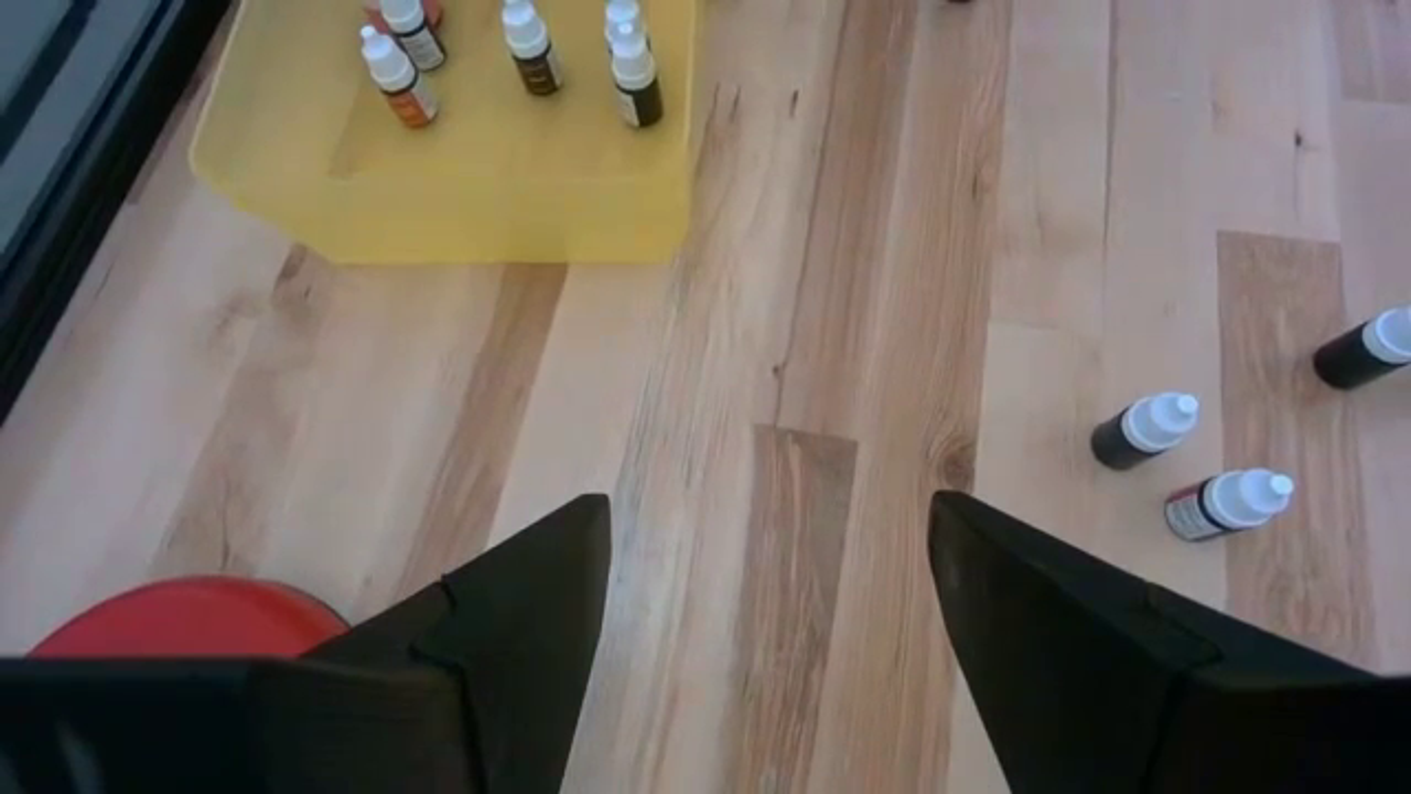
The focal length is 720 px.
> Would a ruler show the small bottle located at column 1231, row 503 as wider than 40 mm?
No
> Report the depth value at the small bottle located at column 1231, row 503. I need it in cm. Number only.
22.0
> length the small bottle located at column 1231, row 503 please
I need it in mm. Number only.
43
